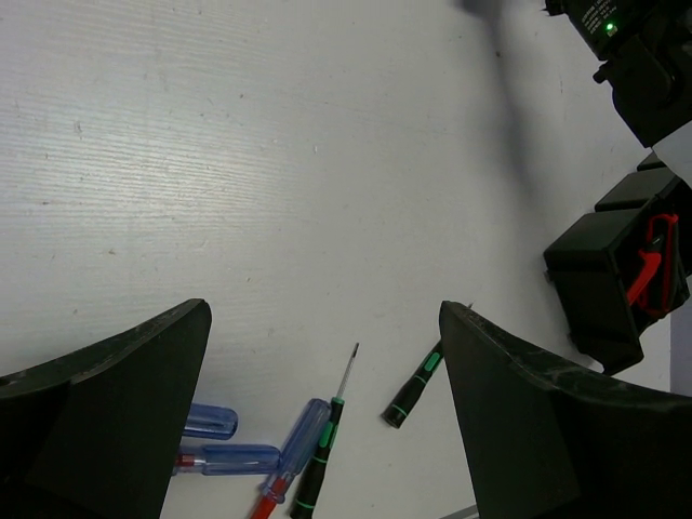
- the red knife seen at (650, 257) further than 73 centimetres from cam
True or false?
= False
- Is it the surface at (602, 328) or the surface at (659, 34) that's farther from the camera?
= surface at (602, 328)
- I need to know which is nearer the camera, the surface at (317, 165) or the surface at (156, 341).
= surface at (156, 341)
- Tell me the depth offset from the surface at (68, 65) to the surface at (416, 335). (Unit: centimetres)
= 13.8
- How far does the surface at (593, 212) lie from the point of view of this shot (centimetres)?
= 54.0
